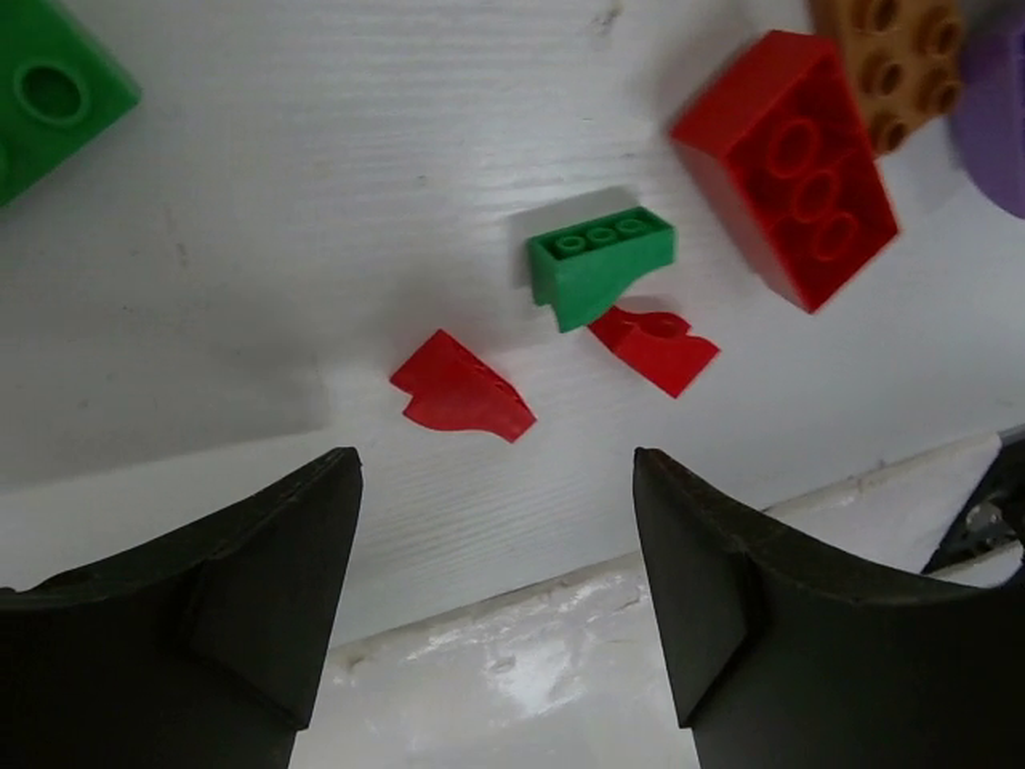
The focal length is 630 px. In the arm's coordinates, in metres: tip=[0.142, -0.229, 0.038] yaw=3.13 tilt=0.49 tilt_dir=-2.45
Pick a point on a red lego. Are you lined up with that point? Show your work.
Red lego: pixel (774, 140)
Spot straight below the gripper: (475, 433)
Gap right in the picture ~ 0.068 m
Gap up in the picture ~ 0.067 m
Picture right, in the arm's axes = (cos(yaw), sin(yaw)) = (cos(3.13), sin(3.13)) = (-1.000, 0.012)
Picture up, in the arm's axes = (-sin(yaw), cos(yaw)) = (-0.012, -1.000)
Move = gap right * picture right + gap up * picture up = 0.068 * (-1.000, 0.012) + 0.067 * (-0.012, -1.000) = (-0.069, -0.066) m
New position = tip + move = (0.142, -0.229) + (-0.069, -0.066) = (0.073, -0.295) m
Length of the move = sqrt((-0.069)**2 + (-0.066)**2) = 0.095 m
Lined up (within 0.02 m)? 0.095 >= 0.02, so no
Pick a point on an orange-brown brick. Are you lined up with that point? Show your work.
Orange-brown brick: pixel (899, 44)
Spot straight below the gripper: (475, 433)
Gap right in the picture ~ 0.111 m
Gap up in the picture ~ 0.083 m
Picture right, in the arm's axes = (cos(yaw), sin(yaw)) = (cos(3.13), sin(3.13)) = (-1.000, 0.012)
Picture up, in the arm's axes = (-sin(yaw), cos(yaw)) = (-0.012, -1.000)
Move = gap right * picture right + gap up * picture up = 0.111 * (-1.000, 0.012) + 0.083 * (-0.012, -1.000) = (-0.112, -0.082) m
New position = tip + move = (0.142, -0.229) + (-0.112, -0.082) = (0.030, -0.311) m
Length of the move = sqrt((-0.112)**2 + (-0.082)**2) = 0.139 m
Lined up (within 0.02 m)? 0.139 >= 0.02, so no
